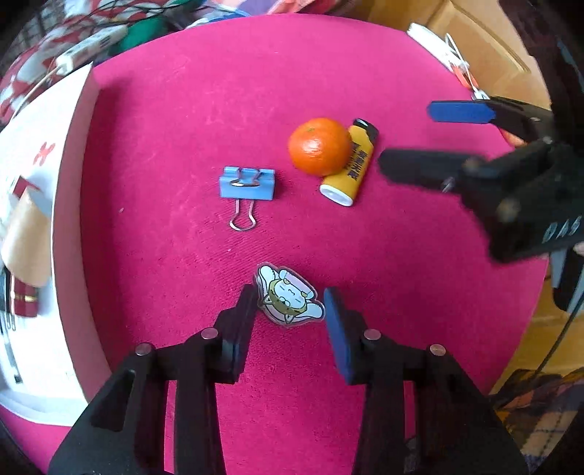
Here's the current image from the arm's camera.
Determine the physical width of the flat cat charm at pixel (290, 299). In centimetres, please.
2.9 centimetres
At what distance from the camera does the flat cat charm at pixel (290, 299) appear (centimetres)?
10.9 centimetres
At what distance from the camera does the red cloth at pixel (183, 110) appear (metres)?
0.142 metres
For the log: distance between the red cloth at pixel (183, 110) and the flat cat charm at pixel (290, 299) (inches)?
6.3 inches
